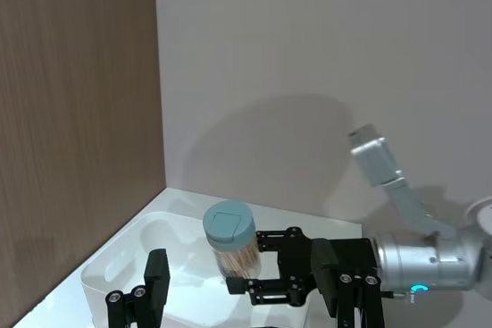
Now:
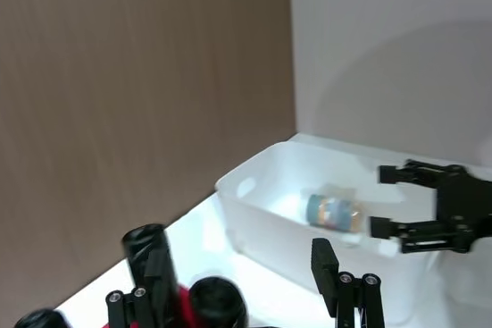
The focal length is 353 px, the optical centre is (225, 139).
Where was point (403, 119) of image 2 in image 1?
[263, 176]
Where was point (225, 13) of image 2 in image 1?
[90, 74]
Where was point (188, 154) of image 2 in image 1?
[45, 231]
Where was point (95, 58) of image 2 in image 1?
out of view
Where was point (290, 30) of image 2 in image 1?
[159, 87]
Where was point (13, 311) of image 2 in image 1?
out of view
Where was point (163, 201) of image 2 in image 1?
[11, 293]
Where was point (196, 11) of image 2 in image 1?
[56, 73]
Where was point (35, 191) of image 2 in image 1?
out of view
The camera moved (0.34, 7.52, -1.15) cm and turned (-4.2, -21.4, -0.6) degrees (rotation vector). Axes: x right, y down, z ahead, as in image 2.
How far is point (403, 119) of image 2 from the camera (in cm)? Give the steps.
Match in image 1: (263, 176)
Lens distortion: small
Corrected for the turn = (263, 176) rotated by (4.2, 21.4, 0.6) degrees = (408, 154)
Parallax in y = 154 - 119 = 35 px
Pixels from centre = 154 - 139 = 15 px
Depth = (focal length · move down - pixels from centre · move ahead) / parallax = (353 · 7.52 - 15 · (-1.15)) / 35 = (2654.56 - (-17.25)) / 35 = 2671.81 / 35 = 76.3 cm
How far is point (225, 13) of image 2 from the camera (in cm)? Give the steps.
Match in image 1: (90, 74)
Lens distortion: small
Corrected for the turn = (90, 74) rotated by (4.2, 21.4, 0.6) degrees = (228, 51)
Parallax in y = 51 - 13 = 38 px
Pixels from centre = 51 - 139 = -88 px
Depth = (focal length · move down - pixels from centre · move ahead) / parallax = (353 · 7.52 - (-88) · (-1.15)) / 38 = (2654.56 - 101.2) / 38 = 2553.36 / 38 = 67.2 cm
